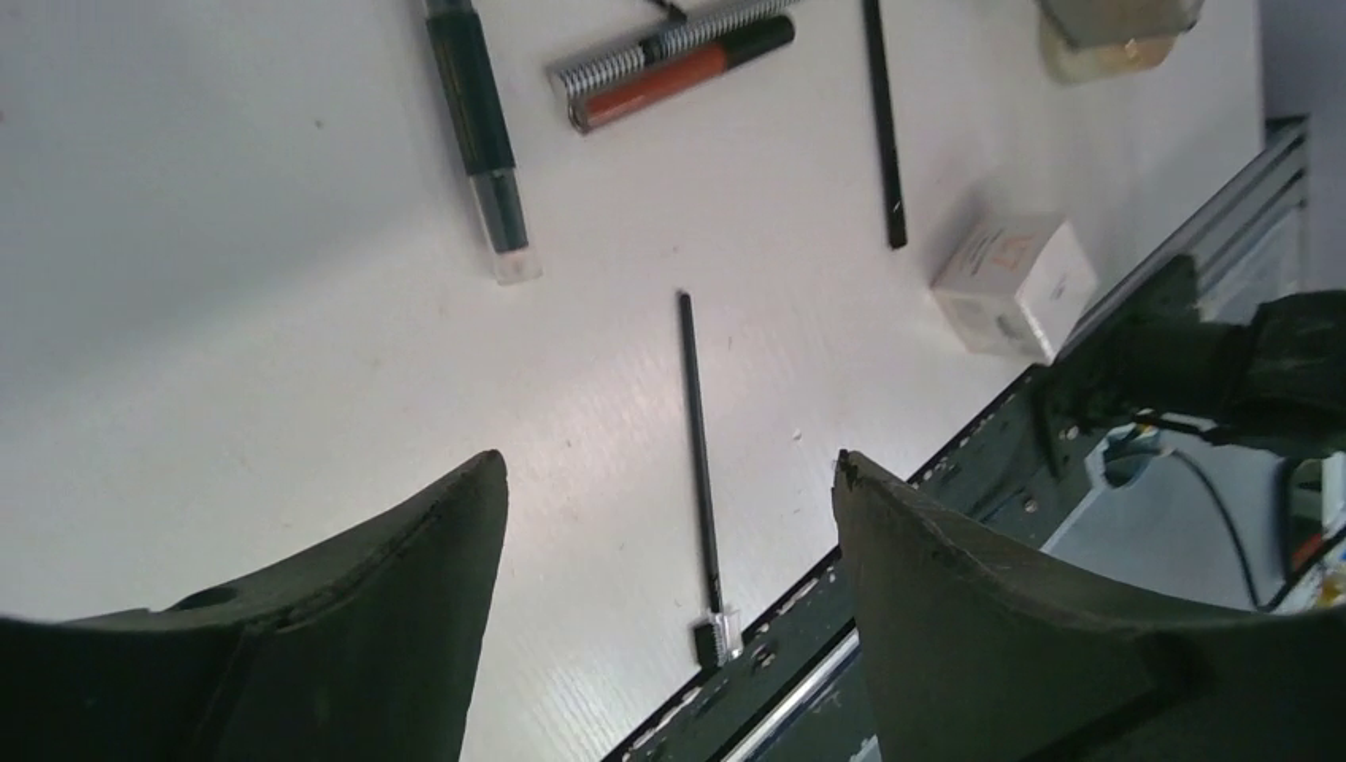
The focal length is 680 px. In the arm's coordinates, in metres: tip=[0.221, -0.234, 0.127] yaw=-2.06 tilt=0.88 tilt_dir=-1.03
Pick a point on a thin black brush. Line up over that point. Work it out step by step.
Thin black brush: at (699, 459)
Going straight down, the gripper lands at: (501, 390)
Gap right in the picture ≈ 0.085 m
Gap up in the picture ≈ -0.039 m
Picture right, in the arm's axes = (cos(yaw), sin(yaw)) = (cos(-2.06), sin(-2.06)) = (-0.470, -0.883)
Picture up, in the arm's axes = (-sin(yaw), cos(yaw)) = (0.883, -0.470)
Move = gap right × picture right + gap up × picture up = 0.085 × (-0.470, -0.883) + (-0.039) × (0.883, -0.470) = (-0.074, -0.057) m
Target = tip + move = (0.221, -0.234) + (-0.074, -0.057) = (0.147, -0.291) m
Distance to move = √((-0.074)² + (-0.057)²) = 0.093 m
Lined up before moving (within 0.02 m)? 0.093 ≥ 0.02, so no
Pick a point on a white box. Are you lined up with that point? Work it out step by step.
White box: at (1013, 288)
Going straight down, the gripper lands at: (501, 390)
Gap right in the picture ≈ 0.239 m
Gap up in the picture ≈ 0.033 m
Picture right, in the arm's axes = (cos(yaw), sin(yaw)) = (cos(-2.06), sin(-2.06)) = (-0.470, -0.883)
Picture up, in the arm's axes = (-sin(yaw), cos(yaw)) = (0.883, -0.470)
Move = gap right × picture right + gap up × picture up = 0.239 × (-0.470, -0.883) + 0.033 × (0.883, -0.470) = (-0.083, -0.227) m
Target = tip + move = (0.221, -0.234) + (-0.083, -0.227) = (0.138, -0.461) m
Distance to move = √((-0.083)² + (-0.227)²) = 0.242 m
Lined up (within 0.02 m)? 0.242 ≥ 0.02, so no
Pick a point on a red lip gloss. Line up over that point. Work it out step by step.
Red lip gloss: at (683, 70)
Going straight down, the gripper lands at: (501, 390)
Gap right in the picture ≈ 0.070 m
Gap up in the picture ≈ 0.117 m
Picture right, in the arm's axes = (cos(yaw), sin(yaw)) = (cos(-2.06), sin(-2.06)) = (-0.470, -0.883)
Picture up, in the arm's axes = (-sin(yaw), cos(yaw)) = (0.883, -0.470)
Move = gap right × picture right + gap up × picture up = 0.070 × (-0.470, -0.883) + 0.117 × (0.883, -0.470) = (0.070, -0.117) m
Target = tip + move = (0.221, -0.234) + (0.070, -0.117) = (0.291, -0.351) m
Distance to move = √(0.070² + (-0.117)²) = 0.136 m
Lined up before moving (within 0.02 m)? 0.136 ≥ 0.02, so no
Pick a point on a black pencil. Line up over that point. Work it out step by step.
Black pencil: at (883, 126)
Going straight down, the gripper lands at: (501, 390)
Gap right in the picture ≈ 0.188 m
Gap up in the picture ≈ 0.110 m
Picture right, in the arm's axes = (cos(yaw), sin(yaw)) = (cos(-2.06), sin(-2.06)) = (-0.470, -0.883)
Picture up, in the arm's axes = (-sin(yaw), cos(yaw)) = (0.883, -0.470)
Move = gap right × picture right + gap up × picture up = 0.188 × (-0.470, -0.883) + 0.110 × (0.883, -0.470) = (0.009, -0.218) m
Target = tip + move = (0.221, -0.234) + (0.009, -0.218) = (0.230, -0.452) m
Distance to move = √(0.009² + (-0.218)²) = 0.218 m
Lined up before moving (within 0.02 m)? 0.218 ≥ 0.02, so no
